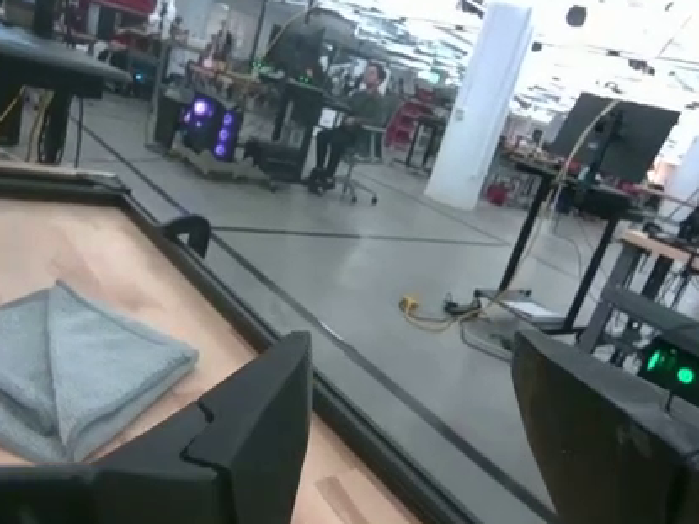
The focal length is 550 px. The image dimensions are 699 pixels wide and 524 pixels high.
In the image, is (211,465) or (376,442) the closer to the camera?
(211,465)

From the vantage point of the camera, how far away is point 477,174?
507.7 cm

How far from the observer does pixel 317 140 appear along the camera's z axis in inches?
193.45

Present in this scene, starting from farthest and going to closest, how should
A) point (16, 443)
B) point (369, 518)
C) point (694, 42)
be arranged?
point (694, 42), point (369, 518), point (16, 443)

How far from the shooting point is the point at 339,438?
0.42m

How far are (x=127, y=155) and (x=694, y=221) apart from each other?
13.329 ft

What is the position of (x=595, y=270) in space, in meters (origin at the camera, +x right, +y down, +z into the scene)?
(1.430, 0.049, 3.145)

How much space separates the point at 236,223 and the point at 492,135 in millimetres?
2568

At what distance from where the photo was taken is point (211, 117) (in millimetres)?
4543

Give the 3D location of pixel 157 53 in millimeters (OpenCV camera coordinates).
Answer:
(-1633, -1779, 4653)

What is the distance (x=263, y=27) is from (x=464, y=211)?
2499 mm

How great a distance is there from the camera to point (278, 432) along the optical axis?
83 mm

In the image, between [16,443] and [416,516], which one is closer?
[16,443]

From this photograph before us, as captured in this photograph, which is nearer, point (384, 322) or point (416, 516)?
point (416, 516)

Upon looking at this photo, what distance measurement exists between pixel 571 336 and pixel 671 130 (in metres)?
1.26

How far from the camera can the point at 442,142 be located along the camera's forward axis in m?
5.20

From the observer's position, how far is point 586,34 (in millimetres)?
4470

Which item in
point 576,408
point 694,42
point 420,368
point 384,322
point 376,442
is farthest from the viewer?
point 694,42

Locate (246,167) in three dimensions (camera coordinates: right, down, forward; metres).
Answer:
(-0.879, -0.810, 4.709)

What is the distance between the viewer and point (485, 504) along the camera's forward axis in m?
1.72

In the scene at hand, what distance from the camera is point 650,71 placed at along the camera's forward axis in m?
4.27

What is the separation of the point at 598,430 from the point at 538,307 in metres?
3.60
